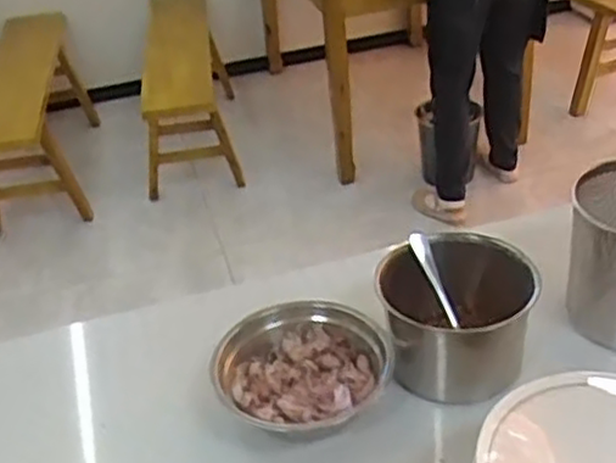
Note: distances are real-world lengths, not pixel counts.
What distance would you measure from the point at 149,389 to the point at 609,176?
51.6cm

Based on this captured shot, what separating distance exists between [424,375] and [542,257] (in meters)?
0.24

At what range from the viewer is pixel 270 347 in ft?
2.72

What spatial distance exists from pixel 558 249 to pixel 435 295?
213mm

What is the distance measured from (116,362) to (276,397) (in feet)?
0.59

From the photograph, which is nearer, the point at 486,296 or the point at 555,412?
the point at 555,412

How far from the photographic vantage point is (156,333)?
0.90 metres

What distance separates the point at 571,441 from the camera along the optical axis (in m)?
0.63

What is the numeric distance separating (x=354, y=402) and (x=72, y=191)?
2.15 metres

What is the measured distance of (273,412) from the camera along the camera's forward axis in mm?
749

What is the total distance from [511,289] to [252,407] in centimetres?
29.4

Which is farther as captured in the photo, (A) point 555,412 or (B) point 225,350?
(B) point 225,350

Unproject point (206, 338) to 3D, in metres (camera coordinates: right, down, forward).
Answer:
(-0.114, 0.120, 0.912)

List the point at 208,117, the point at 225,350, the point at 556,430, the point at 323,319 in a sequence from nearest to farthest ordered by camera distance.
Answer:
the point at 556,430, the point at 225,350, the point at 323,319, the point at 208,117

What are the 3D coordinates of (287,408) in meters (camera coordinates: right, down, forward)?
(-0.019, 0.165, 0.749)

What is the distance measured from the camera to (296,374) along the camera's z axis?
793 mm

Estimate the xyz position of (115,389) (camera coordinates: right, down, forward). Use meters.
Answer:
(-0.189, 0.155, 0.795)

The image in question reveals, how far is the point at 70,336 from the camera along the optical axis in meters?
0.88

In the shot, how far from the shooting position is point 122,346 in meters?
0.85

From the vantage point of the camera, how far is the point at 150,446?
0.74 metres

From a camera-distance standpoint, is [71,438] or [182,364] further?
[182,364]

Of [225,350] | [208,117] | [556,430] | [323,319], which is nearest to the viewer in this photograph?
[556,430]

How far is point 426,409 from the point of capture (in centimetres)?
77.5
